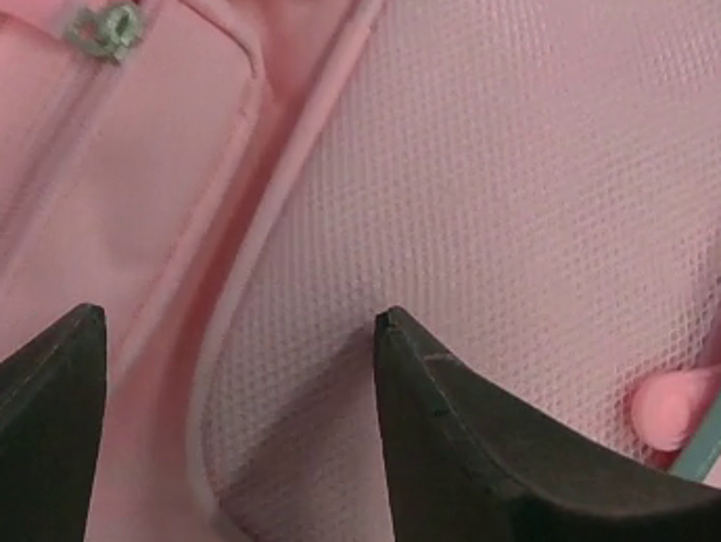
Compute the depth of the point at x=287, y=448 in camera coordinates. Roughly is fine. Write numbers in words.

one hundred fifty-five millimetres

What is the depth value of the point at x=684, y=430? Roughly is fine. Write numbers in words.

one hundred sixty-two millimetres

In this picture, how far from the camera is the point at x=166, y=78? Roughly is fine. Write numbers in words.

one hundred sixty-one millimetres

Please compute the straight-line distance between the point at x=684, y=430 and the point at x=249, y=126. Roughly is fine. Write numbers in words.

one hundred two millimetres

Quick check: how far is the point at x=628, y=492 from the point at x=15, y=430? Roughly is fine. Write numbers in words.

sixty-seven millimetres

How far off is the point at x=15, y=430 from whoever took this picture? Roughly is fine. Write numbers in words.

ninety-four millimetres

